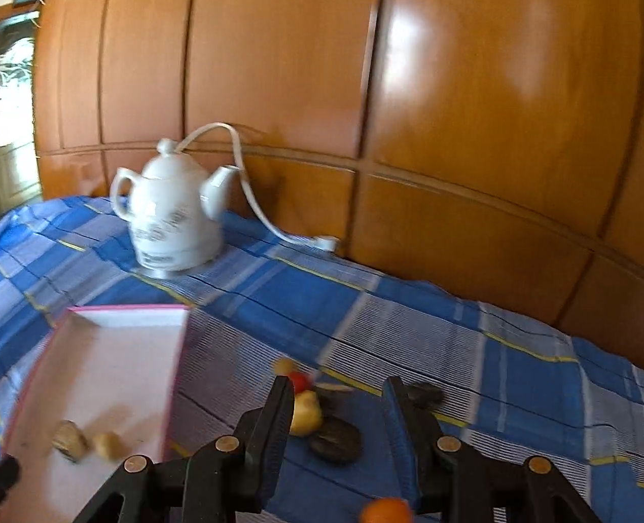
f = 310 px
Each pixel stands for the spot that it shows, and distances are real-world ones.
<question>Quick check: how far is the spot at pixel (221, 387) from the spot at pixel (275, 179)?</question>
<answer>366 mm</answer>
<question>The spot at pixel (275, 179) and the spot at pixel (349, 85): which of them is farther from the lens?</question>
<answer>the spot at pixel (275, 179)</answer>
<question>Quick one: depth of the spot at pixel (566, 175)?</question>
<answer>323 mm</answer>
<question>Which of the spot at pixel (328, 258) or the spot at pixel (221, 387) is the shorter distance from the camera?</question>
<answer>the spot at pixel (221, 387)</answer>
